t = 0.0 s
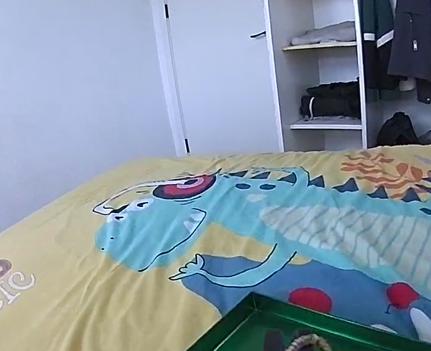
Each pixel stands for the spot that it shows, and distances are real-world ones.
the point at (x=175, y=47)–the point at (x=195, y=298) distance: 2.35 metres
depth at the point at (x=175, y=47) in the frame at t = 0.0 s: 2.59 metres
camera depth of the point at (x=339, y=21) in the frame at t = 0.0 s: 1.89 metres
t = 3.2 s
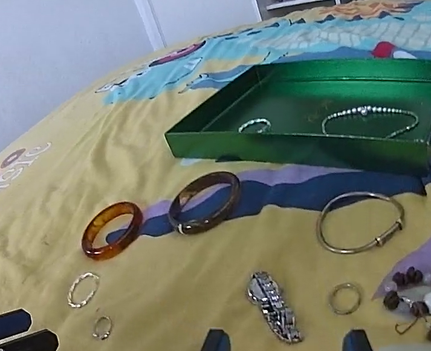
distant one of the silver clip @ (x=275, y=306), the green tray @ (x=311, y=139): The green tray
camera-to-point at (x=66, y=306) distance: 0.32 metres
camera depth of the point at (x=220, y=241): 0.30 metres
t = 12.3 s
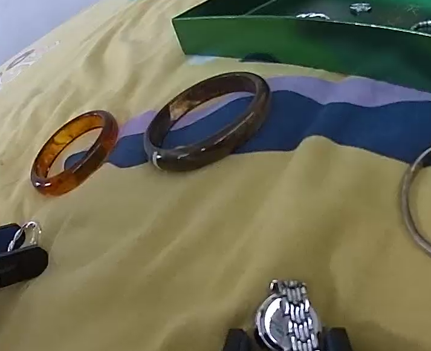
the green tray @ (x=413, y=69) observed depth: 0.17 metres
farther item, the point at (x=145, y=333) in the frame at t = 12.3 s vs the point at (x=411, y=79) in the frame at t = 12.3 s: The point at (x=411, y=79) in the frame at t = 12.3 s
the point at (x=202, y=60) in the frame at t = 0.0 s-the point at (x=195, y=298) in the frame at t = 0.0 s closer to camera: The point at (x=195, y=298) in the frame at t = 0.0 s
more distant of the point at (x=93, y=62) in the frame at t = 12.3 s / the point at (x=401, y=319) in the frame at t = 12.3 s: The point at (x=93, y=62) in the frame at t = 12.3 s
